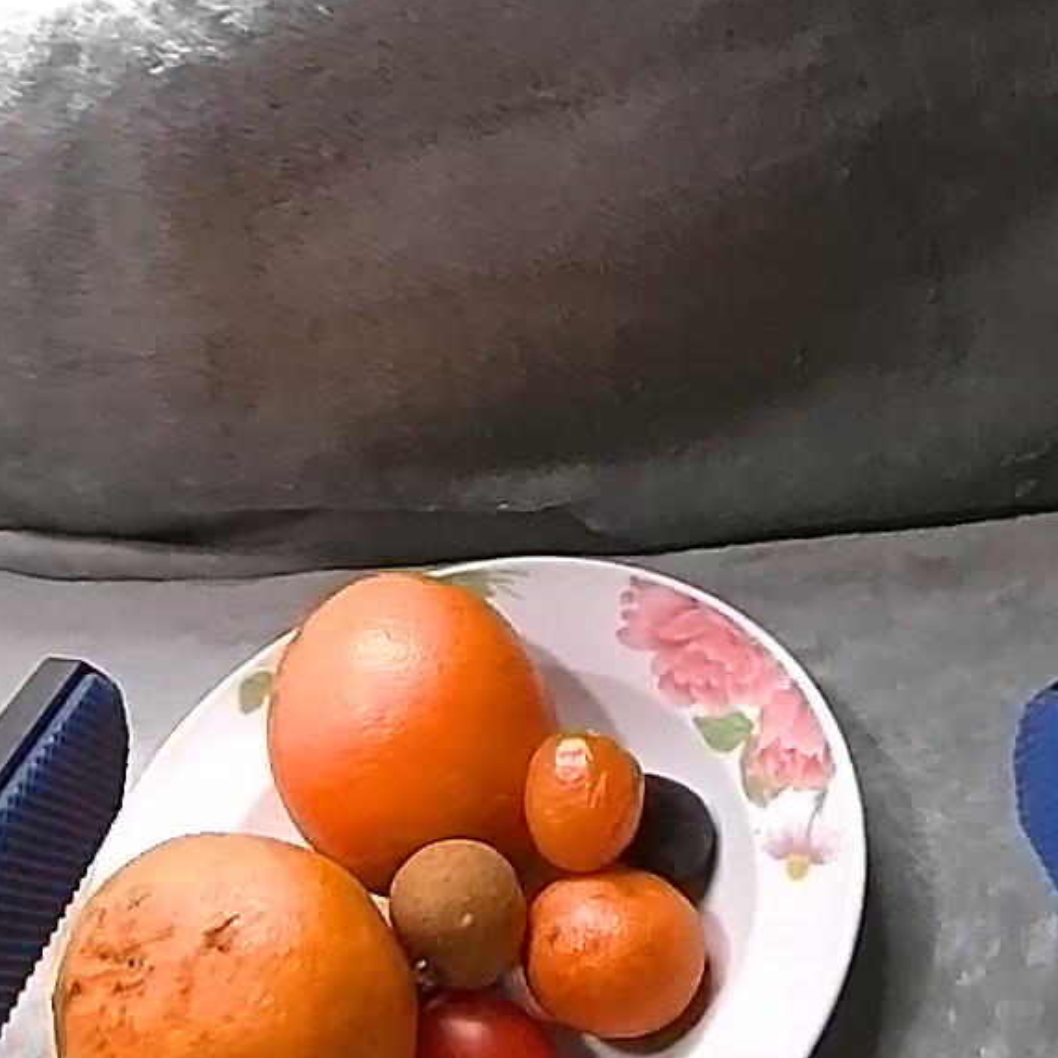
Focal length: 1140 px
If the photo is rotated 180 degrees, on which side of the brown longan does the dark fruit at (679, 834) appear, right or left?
left
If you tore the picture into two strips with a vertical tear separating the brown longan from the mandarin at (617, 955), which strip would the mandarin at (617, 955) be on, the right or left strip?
right
